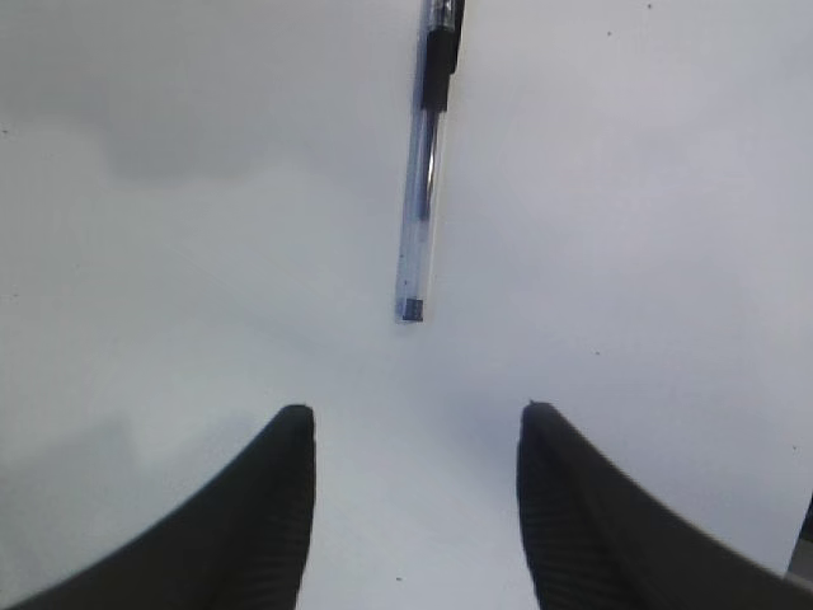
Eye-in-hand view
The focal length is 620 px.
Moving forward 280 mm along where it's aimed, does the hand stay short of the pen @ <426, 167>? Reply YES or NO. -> NO
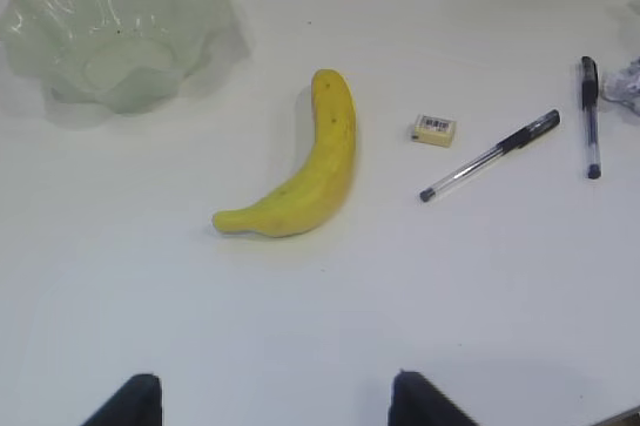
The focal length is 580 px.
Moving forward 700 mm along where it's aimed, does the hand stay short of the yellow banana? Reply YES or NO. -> NO
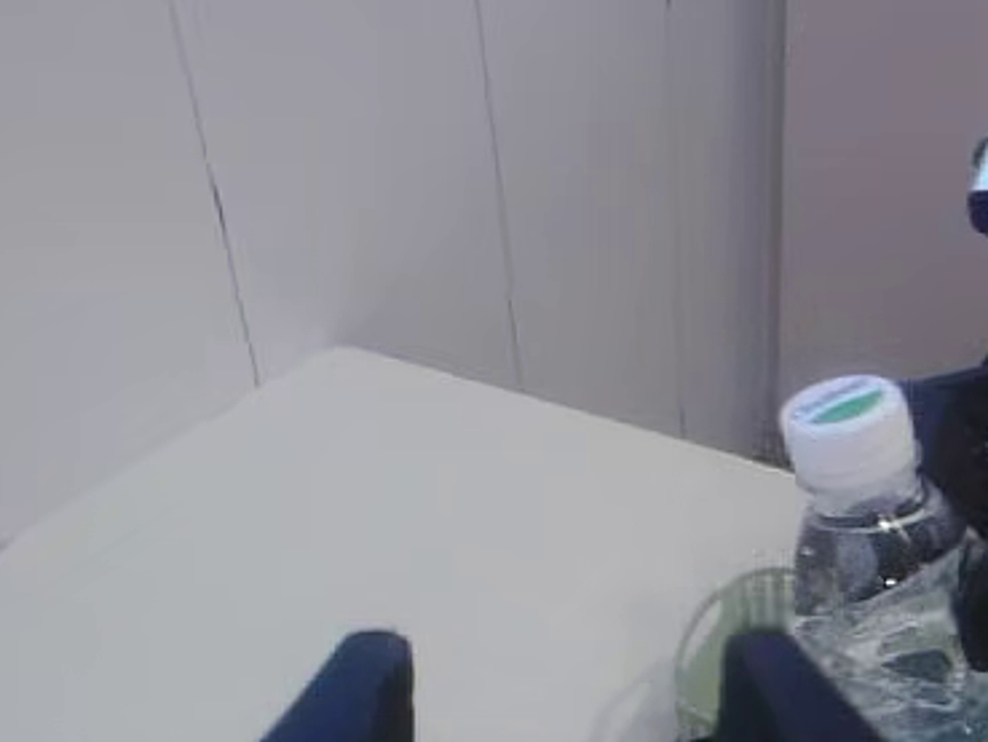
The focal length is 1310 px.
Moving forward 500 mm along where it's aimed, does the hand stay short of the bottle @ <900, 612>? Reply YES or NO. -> NO
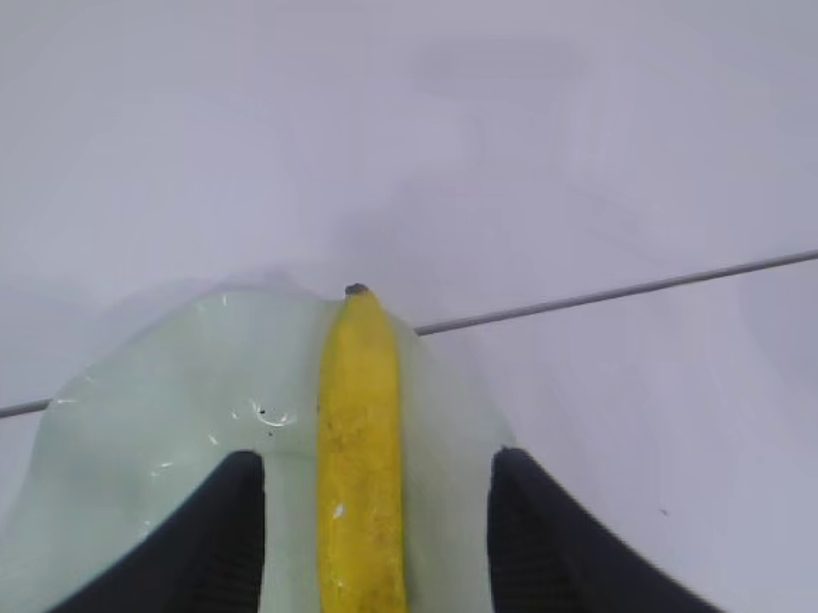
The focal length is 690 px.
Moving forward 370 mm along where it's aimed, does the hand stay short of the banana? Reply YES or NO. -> NO
